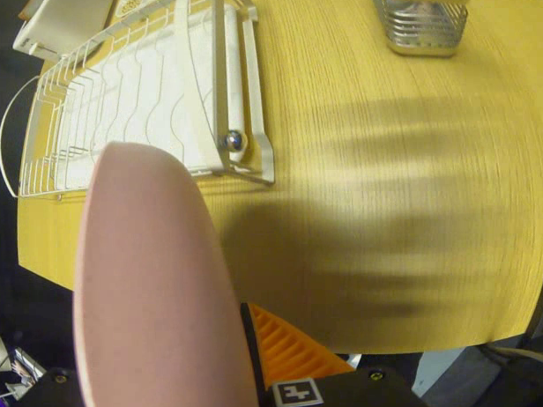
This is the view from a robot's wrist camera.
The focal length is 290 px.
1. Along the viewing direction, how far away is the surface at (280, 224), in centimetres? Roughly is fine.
Close to 25 centimetres.
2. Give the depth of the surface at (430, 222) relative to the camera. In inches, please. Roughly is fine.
8 inches.
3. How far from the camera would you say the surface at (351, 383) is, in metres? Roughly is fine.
Looks like 0.07 metres.
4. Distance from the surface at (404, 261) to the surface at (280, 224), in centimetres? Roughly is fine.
Estimated: 11 centimetres.
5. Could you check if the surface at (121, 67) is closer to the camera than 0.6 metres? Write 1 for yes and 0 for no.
1
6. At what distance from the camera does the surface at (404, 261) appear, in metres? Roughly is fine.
Close to 0.20 metres.
